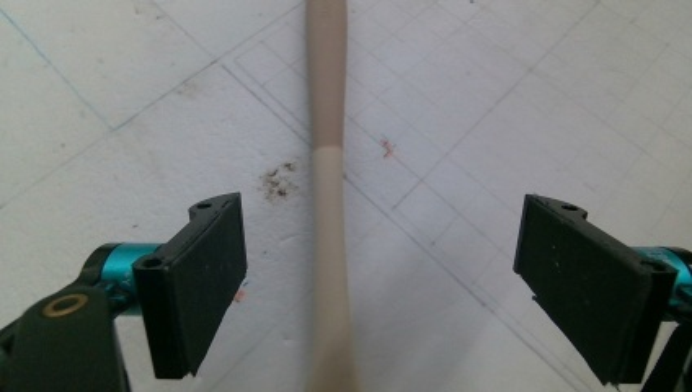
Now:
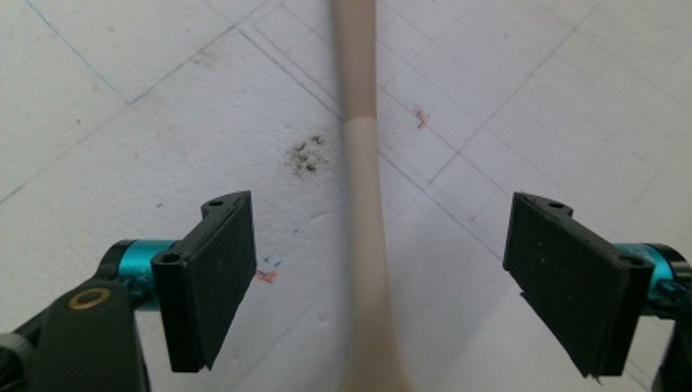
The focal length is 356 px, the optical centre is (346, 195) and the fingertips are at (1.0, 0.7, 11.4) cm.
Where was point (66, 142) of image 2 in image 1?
[49, 165]
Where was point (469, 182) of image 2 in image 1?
[431, 208]
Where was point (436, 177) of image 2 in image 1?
[400, 203]
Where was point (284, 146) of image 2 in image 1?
[258, 171]
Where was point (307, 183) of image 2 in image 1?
[277, 207]
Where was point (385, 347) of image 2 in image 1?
[346, 366]
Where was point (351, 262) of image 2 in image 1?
[315, 283]
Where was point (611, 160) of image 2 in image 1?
[564, 189]
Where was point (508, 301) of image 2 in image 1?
[469, 323]
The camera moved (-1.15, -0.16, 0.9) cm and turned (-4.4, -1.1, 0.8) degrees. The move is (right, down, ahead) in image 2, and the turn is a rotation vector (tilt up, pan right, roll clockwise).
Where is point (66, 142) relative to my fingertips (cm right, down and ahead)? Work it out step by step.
In image 1: (49, 165)
Lens distortion: small
Corrected for the turn = (49, 165) rotated by (4.4, 1.1, -0.8) degrees = (57, 142)
Parallax in x = 57 - 66 = -9 px, too small to triangulate
Depth by eye ≈ 15.7 cm
Right of the camera ≈ -12.5 cm
Down from the camera ≈ -2.4 cm
From the fingertips = (right, down, depth) - fingertips = (-12.5, -2.4, 15.7) - (1.0, 0.7, 11.4) = (-13.5, -3.1, 4.3) cm
If I closed now, would that point be between the fingertips? no
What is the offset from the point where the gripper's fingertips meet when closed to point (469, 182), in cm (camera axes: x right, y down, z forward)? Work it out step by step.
In image 1: (431, 208)
Lens distortion: small
Corrected for the turn = (431, 208) rotated by (4.4, 1.1, -0.8) degrees = (438, 179)
Parallax in x = 438 - 469 = -31 px
Pixels from centre = 438 - 346 = 92 px
Depth = (focal length · move right - pixels from centre · move ahead) / parallax = (356 · (-1.15) - 92 · 0.9) / (-31) = (-409.4 - 82.8) / (-31) = -492.2 / (-31) = 15.9 cm
Right of the camera = (x - centre x) · depth / focal length = (469 - 346) · 15.9 / 356 = 5.5 cm
Down from the camera = (y - centre y) · depth / focal length = (182 - 195) · 15.9 / 356 = -0.6 cm
From the fingertips = (right, down, depth) - fingertips = (5.5, -0.6, 15.9) - (1.0, 0.7, 11.4) = (4.5, -1.3, 4.5) cm
If I closed now, would that point be between the fingertips? no
